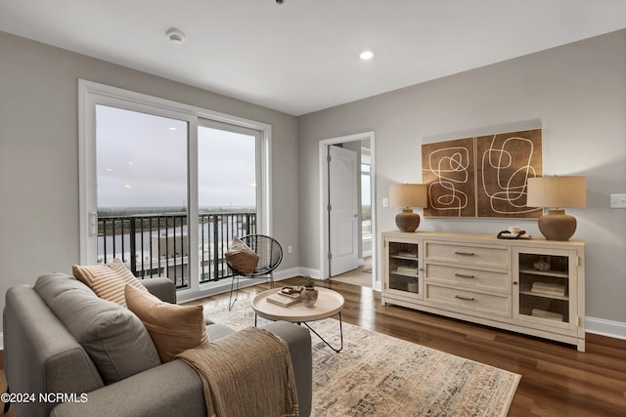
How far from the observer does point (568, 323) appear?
2.49 meters

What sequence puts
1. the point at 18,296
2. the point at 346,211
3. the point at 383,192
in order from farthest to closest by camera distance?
the point at 346,211 > the point at 383,192 > the point at 18,296

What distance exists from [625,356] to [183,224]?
424cm

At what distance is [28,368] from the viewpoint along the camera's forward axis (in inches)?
42.1

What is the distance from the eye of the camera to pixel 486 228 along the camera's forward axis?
129 inches

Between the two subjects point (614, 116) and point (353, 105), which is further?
point (353, 105)

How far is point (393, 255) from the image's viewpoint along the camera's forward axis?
350 centimetres

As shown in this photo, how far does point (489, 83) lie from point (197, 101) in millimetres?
3311

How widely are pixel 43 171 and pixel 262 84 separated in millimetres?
2328

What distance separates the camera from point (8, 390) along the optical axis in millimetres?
1732

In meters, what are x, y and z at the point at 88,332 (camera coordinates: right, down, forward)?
(-0.71, 0.39, 0.99)

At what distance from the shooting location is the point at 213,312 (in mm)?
3342

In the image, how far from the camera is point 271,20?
2438mm

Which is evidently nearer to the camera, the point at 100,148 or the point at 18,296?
the point at 18,296

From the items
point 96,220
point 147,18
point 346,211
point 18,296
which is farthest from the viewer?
point 346,211

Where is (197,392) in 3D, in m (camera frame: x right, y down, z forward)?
(-0.37, 0.58, 0.99)

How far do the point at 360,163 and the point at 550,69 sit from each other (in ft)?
10.5

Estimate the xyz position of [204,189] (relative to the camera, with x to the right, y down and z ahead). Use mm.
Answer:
(-1397, -240, 4027)

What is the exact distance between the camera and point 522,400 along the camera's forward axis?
184 cm

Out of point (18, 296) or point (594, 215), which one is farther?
point (594, 215)

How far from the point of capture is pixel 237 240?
3.63m

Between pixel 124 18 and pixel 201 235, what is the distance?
2.54 metres

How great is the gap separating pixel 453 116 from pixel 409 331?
7.75ft
